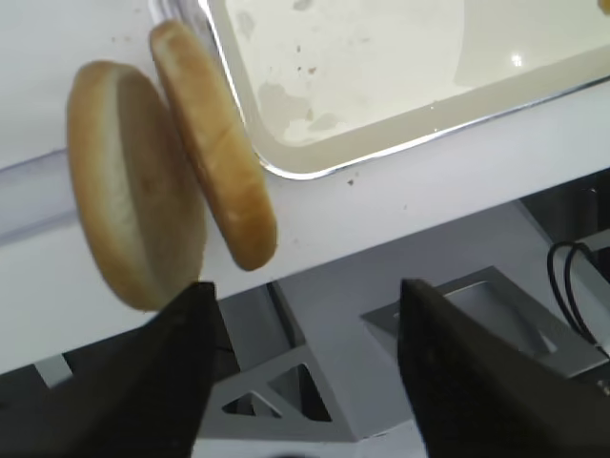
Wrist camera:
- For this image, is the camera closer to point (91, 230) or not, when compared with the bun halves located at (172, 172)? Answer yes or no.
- Yes
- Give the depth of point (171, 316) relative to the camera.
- Depth: 9.6 centimeters.
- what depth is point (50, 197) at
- It's roughly 22.6 centimeters from the lens.
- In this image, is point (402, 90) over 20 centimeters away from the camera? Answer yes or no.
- Yes
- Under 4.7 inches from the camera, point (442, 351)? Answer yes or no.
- Yes
